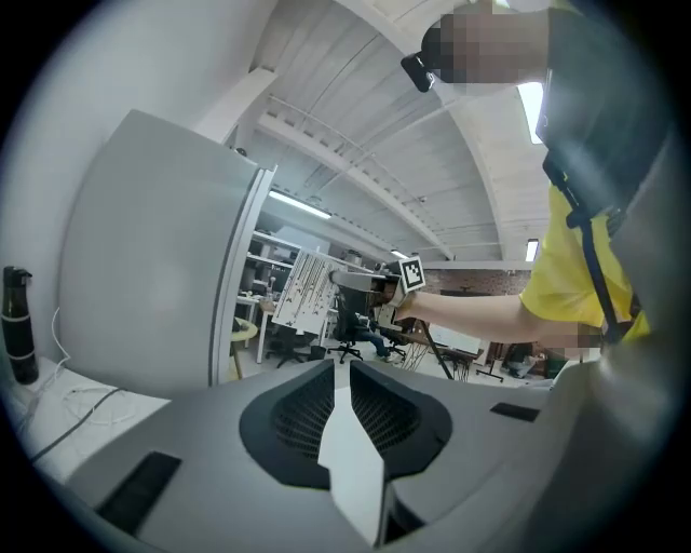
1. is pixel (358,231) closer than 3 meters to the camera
no
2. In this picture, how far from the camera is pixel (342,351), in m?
2.97
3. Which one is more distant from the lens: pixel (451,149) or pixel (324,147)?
pixel (324,147)
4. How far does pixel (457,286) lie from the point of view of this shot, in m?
4.18
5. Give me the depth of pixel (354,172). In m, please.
2.09
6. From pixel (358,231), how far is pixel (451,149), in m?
2.95
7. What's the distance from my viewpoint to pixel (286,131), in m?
1.49
